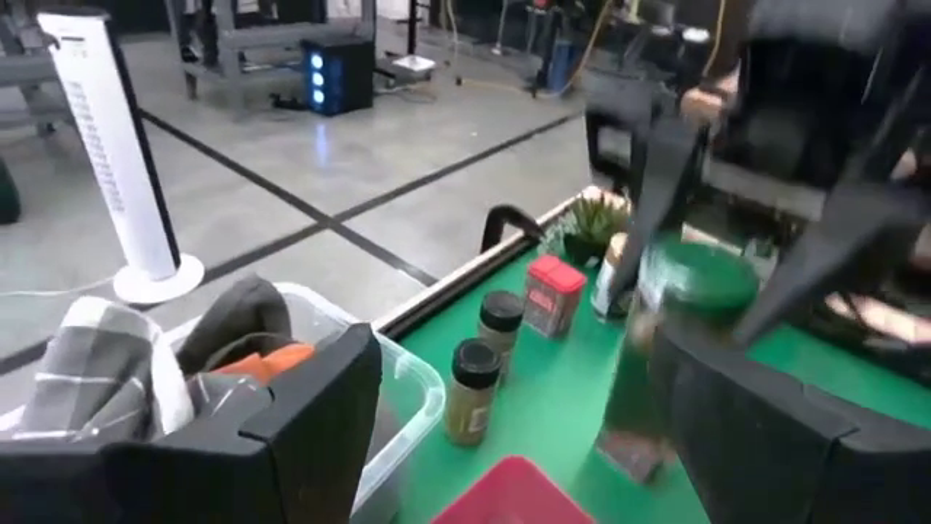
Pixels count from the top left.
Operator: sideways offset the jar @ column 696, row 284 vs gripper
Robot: 3.0 in right.
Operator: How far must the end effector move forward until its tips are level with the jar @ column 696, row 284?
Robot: About 2.8 in.
